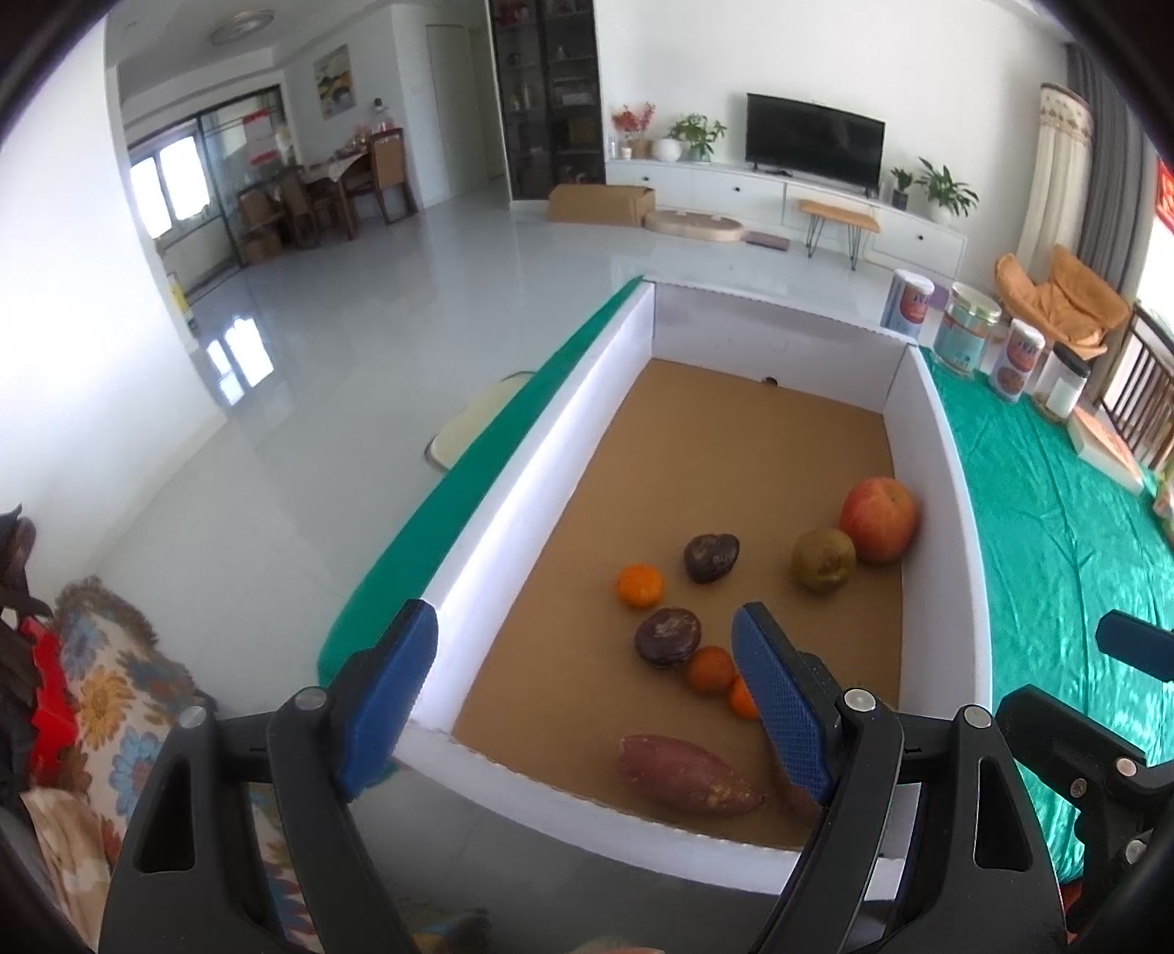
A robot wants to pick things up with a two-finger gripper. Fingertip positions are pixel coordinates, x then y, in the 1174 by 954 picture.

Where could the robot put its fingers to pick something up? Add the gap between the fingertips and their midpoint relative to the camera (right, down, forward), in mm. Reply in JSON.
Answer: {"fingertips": [[668, 825], [708, 738]], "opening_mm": 59, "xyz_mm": [62, 171, 216]}

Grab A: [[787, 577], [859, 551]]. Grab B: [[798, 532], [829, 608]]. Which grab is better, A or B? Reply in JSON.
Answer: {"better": "B", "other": "blocked"}

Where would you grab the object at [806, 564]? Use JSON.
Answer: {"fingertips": [[781, 542], [854, 594]]}

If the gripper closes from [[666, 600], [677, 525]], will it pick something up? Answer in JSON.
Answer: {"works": false, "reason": "slips"}

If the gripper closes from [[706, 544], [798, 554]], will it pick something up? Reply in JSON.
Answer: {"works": false, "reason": "finger_hits_object"}

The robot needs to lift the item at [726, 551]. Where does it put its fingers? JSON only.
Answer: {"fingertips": [[670, 553], [745, 577]]}

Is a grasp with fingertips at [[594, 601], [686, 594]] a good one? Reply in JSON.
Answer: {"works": true}

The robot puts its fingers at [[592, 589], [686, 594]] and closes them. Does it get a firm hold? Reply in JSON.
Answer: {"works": true}

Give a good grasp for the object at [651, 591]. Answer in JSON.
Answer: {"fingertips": [[602, 589], [676, 596]]}

